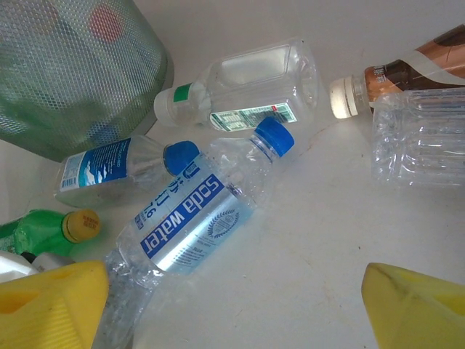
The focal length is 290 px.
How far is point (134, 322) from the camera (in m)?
0.247
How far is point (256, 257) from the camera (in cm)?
23.2
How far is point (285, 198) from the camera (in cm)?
24.1
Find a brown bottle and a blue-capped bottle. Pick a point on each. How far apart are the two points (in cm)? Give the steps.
Brown bottle: at (434, 65), depth ≈ 18.6 cm
Blue-capped bottle: at (115, 172), depth ≈ 25.8 cm
Gap across the image ≈ 24.9 cm
Depth gap = 25.8 - 18.6 = 7.2 cm
Straight-line distance = sqrt(gap across the image^2 + depth gap^2) = sqrt(24.9^2 + 7.2^2) = 25.9 cm
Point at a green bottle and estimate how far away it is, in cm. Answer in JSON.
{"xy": [44, 230], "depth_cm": 27.5}
